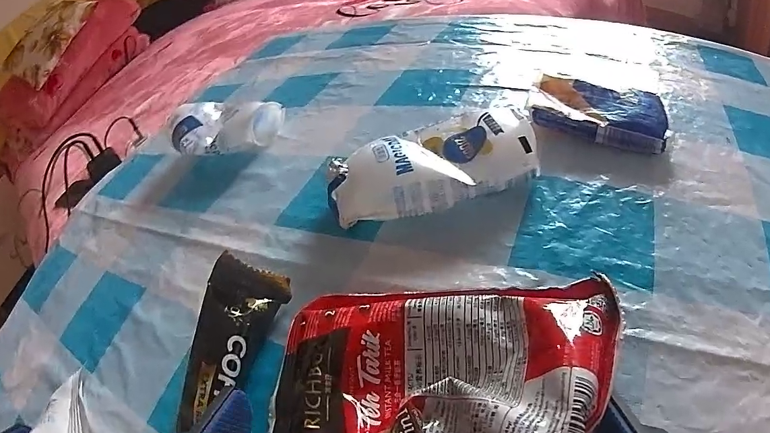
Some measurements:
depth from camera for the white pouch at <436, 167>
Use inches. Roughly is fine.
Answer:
6 inches
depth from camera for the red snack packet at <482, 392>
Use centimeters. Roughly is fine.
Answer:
10 centimeters
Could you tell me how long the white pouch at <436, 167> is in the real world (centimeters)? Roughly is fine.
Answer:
9 centimeters
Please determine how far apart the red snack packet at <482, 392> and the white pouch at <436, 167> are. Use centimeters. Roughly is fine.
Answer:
10 centimeters
